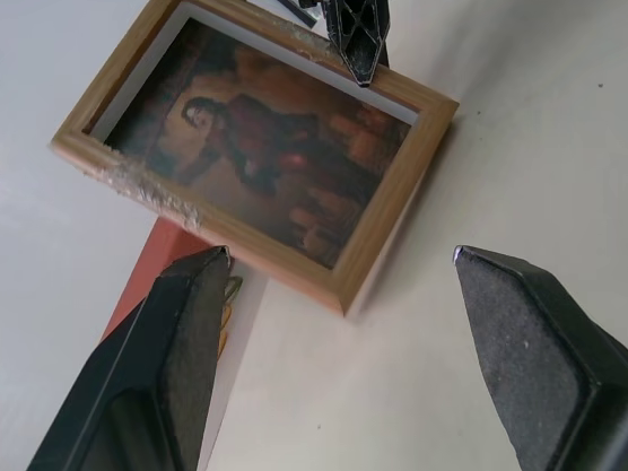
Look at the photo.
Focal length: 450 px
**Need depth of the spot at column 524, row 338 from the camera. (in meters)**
0.075 m

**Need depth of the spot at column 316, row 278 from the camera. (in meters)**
0.197 m

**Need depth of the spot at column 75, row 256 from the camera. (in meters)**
0.547 m

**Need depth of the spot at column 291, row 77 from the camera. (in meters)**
0.229 m

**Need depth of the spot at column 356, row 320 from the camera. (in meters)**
0.213 m

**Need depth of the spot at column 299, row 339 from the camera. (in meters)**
0.250 m

